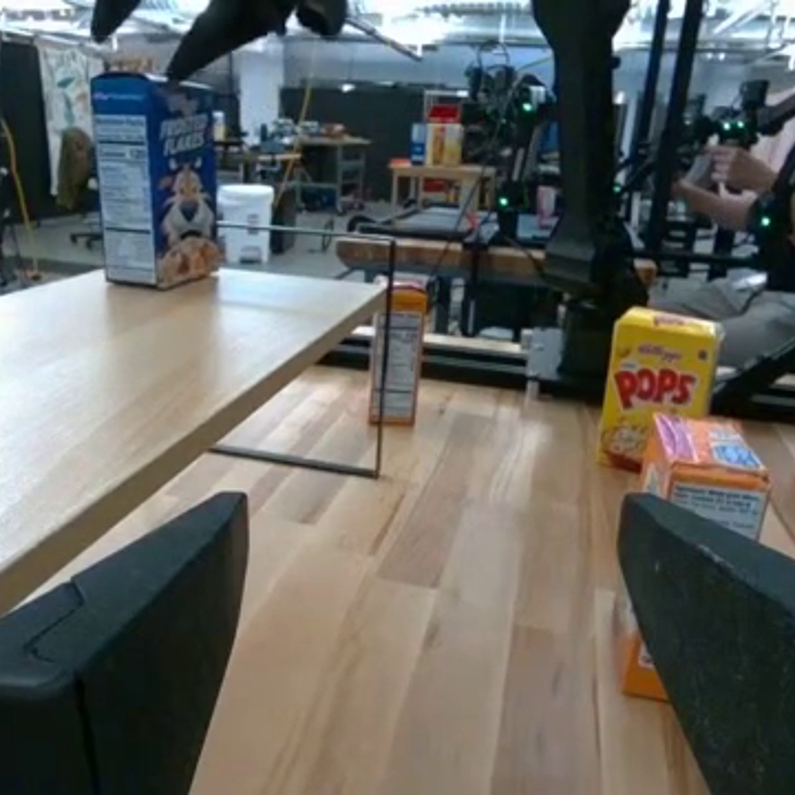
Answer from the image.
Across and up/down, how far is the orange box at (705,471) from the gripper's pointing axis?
right 0.126 m; down 0.073 m

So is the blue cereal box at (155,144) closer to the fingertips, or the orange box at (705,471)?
the orange box

